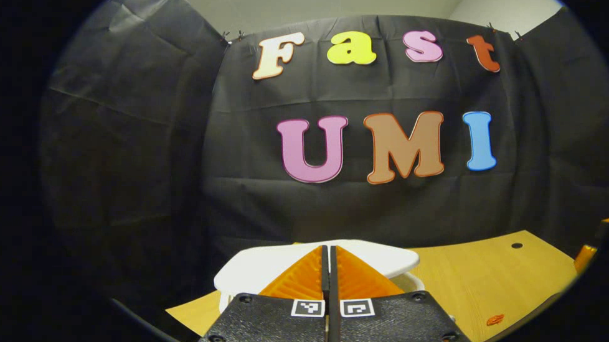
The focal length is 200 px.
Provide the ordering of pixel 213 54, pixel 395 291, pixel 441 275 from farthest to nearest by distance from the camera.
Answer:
1. pixel 213 54
2. pixel 441 275
3. pixel 395 291

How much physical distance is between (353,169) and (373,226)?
28.4 centimetres

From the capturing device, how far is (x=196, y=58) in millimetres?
681

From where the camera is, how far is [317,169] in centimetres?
78.8

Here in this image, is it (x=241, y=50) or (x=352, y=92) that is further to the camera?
(x=241, y=50)

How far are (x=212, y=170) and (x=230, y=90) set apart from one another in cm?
46.5

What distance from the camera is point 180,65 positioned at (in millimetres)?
594

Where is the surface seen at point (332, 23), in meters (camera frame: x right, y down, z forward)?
(0.118, -0.889, 0.762)

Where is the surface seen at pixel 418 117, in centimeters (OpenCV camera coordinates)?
(43.7, -23.0, 64.4)

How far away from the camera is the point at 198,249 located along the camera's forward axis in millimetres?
786

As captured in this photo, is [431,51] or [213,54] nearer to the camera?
[431,51]

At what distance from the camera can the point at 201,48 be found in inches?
27.06

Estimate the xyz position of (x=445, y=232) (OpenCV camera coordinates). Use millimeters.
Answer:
(576, 315, 639)

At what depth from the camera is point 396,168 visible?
0.69 metres

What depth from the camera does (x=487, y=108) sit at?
1.651 ft

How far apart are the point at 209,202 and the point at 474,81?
138.3 centimetres

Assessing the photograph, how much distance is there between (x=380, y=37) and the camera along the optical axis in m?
0.67

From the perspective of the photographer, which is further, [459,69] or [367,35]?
[367,35]

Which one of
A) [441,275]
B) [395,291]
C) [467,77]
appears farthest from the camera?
[467,77]

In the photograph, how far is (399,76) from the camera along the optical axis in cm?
66.3

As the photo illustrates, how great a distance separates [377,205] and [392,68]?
663 millimetres

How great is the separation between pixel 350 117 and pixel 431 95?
0.36m

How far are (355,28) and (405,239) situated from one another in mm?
1165
